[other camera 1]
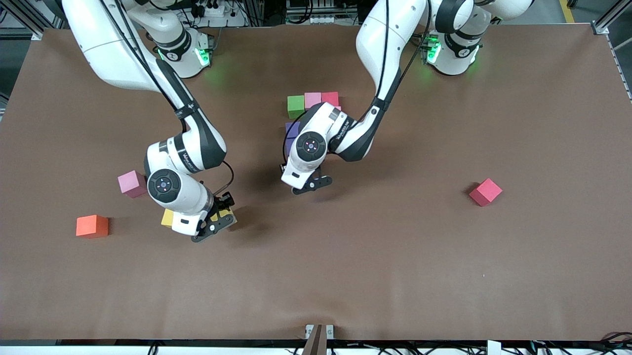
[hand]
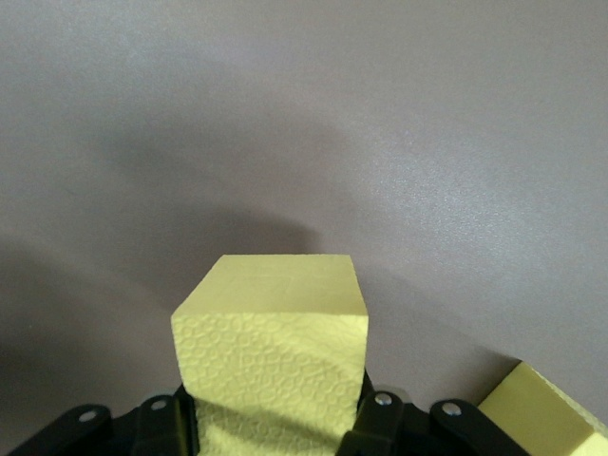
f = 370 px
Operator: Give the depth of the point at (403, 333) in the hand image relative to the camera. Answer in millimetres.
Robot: about 218 millimeters
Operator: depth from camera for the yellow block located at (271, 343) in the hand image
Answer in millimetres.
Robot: about 110 millimeters
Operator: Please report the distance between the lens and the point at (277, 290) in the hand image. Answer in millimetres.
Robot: about 125 millimeters
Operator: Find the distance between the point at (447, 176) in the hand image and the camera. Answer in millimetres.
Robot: about 202 millimeters
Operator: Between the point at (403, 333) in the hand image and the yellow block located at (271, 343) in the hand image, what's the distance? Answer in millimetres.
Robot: about 130 millimeters
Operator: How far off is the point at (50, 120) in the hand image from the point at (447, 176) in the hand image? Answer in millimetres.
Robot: about 226 millimeters
